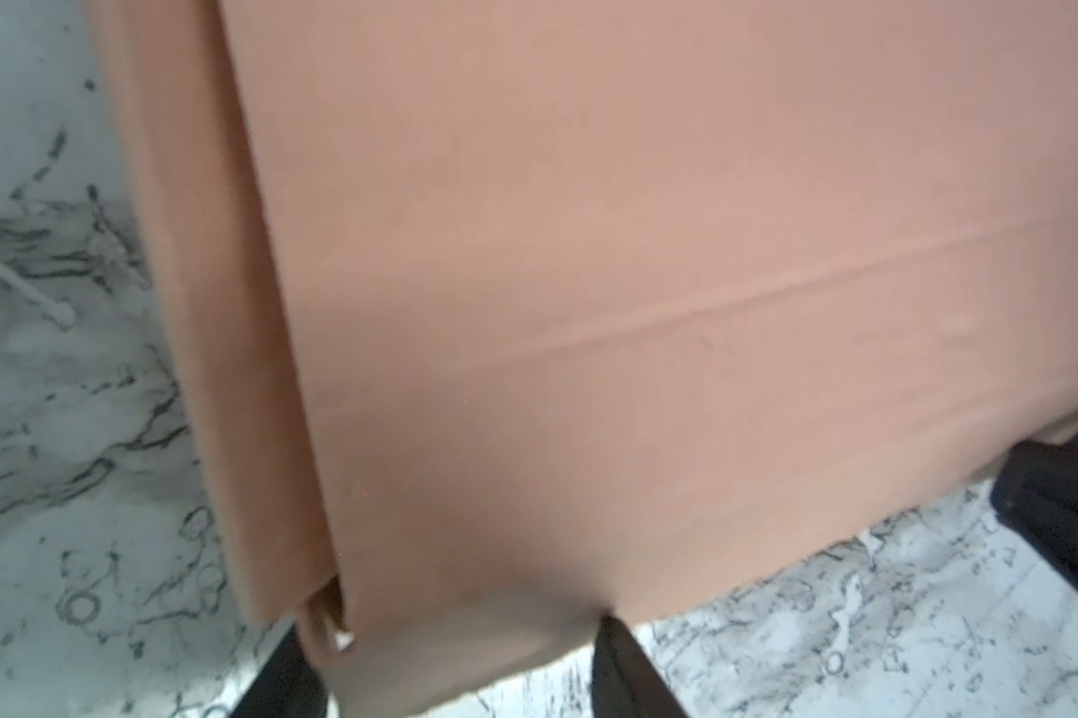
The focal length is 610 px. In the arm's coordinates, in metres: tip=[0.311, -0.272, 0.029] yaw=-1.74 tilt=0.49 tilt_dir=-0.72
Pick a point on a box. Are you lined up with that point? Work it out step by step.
Box: at (643, 89)
Spot straight below the gripper: (416, 578)
Offset right in the picture: about 0.014 m
Offset up in the picture: about 0.076 m
Picture right, in the arm's axes = (cos(yaw), sin(yaw)) = (cos(-1.74), sin(-1.74)) = (-0.168, -0.986)
Picture up, in the arm's axes = (-sin(yaw), cos(yaw)) = (0.986, -0.168)
Move = offset right * picture right + offset up * picture up = 0.014 * (-0.168, -0.986) + 0.076 * (0.986, -0.168) = (0.073, -0.027) m
Target = tip + move = (0.311, -0.272) + (0.073, -0.027) = (0.384, -0.299) m
Length of the move = sqrt(0.073^2 + (-0.027)^2) = 0.078 m
Lined up (within 0.02 m)? 0.078 >= 0.02, so no
